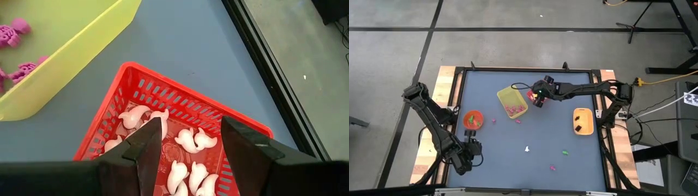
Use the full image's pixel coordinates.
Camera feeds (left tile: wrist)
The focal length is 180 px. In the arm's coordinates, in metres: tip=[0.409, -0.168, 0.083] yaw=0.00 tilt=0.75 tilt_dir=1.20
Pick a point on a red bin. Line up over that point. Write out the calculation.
Red bin: at (163, 93)
Going straight down, the gripper lands at: (157, 141)
Gap right in the picture: about -0.006 m (as if seen from straight overhead; perspective puts the point's pixel right of the landing spot)
Gap up in the picture: about 0.038 m
Picture right, in the arm's axes = (cos(yaw), sin(yaw)) = (cos(0.00), sin(0.00)) = (1.000, 0.000)
Picture up, in the arm's axes = (-sin(yaw), cos(yaw)) = (0.000, 1.000)
Move = gap right * picture right + gap up * picture up = -0.006 * (1.000, 0.000) + 0.038 * (0.000, 1.000) = (-0.006, 0.038) m
New position = tip + move = (0.409, -0.168) + (-0.006, 0.038) = (0.403, -0.130) m
Length of the move = sqrt((-0.006)^2 + 0.038^2) = 0.038 m
Lined up before moving (within 0.02 m)? 0.038 >= 0.02, so no
